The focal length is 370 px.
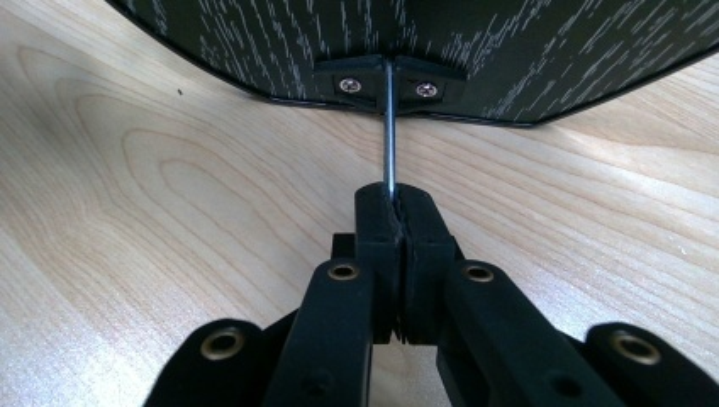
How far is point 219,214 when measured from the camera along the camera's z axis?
11.7cm

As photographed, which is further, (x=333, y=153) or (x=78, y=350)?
(x=333, y=153)

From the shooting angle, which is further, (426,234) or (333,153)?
(333,153)

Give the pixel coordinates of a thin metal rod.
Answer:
(389, 128)

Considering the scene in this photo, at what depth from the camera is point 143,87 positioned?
5.73 inches

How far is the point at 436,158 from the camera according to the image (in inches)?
5.09

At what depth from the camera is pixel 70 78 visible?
0.484ft

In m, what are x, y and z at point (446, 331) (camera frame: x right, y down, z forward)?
(0.017, 0.025, 0.073)

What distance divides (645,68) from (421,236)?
81 mm

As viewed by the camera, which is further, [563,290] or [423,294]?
[563,290]

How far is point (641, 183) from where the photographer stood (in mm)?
125

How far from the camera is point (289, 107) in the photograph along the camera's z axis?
14.1cm

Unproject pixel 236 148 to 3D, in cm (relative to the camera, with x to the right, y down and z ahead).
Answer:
(-4.3, -2.0, 13.1)

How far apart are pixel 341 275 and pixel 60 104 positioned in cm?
14.2

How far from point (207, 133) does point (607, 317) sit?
0.141 metres

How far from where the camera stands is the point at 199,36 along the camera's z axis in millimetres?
93

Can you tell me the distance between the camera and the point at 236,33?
0.104m
